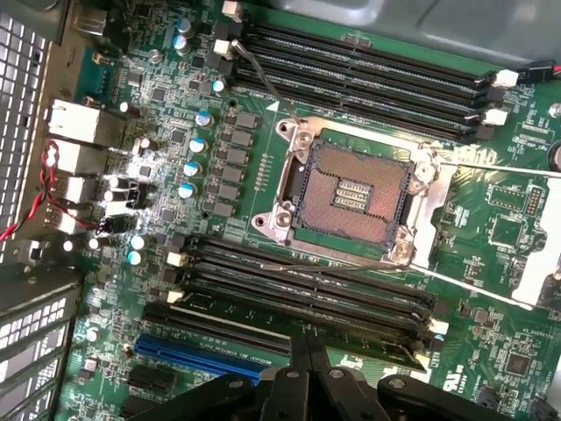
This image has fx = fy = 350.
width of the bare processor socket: 2.3 inches
